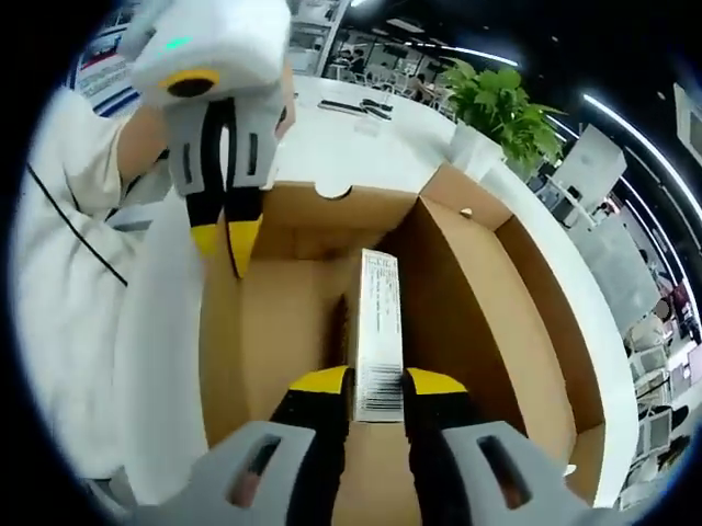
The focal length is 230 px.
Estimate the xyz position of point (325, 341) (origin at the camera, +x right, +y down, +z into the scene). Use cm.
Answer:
(-3.7, 6.1, 18.0)

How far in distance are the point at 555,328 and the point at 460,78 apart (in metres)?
0.616

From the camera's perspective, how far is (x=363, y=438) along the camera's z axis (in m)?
0.139

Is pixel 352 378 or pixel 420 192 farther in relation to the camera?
pixel 420 192

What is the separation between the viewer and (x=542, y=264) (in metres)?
0.219

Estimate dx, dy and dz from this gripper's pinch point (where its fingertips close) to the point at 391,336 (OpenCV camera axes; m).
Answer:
(0.002, -0.013, 0.008)

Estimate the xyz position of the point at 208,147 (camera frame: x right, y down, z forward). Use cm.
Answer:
(-10.0, -7.4, 10.3)

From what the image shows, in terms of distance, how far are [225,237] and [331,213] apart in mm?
88

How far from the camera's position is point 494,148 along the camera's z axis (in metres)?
0.477

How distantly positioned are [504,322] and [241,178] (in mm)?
198

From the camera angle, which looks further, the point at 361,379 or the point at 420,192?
the point at 420,192

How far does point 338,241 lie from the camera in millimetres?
215

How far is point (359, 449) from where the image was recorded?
0.132 metres

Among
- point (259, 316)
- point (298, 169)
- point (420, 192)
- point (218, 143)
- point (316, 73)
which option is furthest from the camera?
point (316, 73)

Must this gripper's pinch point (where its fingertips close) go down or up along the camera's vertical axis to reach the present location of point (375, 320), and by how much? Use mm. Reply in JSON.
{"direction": "up", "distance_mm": 23}

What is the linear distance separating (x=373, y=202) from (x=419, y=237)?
48mm

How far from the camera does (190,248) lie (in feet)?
0.611

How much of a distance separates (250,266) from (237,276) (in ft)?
0.113

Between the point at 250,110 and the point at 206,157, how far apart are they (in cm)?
4.0

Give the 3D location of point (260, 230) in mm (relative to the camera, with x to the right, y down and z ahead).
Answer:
(-91, -30, 176)

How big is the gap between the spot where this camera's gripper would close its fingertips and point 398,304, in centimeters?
4.0

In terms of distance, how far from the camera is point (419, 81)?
3672mm

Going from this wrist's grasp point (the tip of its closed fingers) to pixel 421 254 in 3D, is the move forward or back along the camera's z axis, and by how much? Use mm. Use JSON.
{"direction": "forward", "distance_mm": 59}

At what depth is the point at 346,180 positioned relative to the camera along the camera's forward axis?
1.119 ft

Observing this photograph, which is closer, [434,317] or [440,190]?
[434,317]

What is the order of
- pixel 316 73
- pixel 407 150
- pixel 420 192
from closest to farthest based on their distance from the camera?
pixel 420 192 → pixel 407 150 → pixel 316 73

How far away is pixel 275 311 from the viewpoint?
0.593 feet
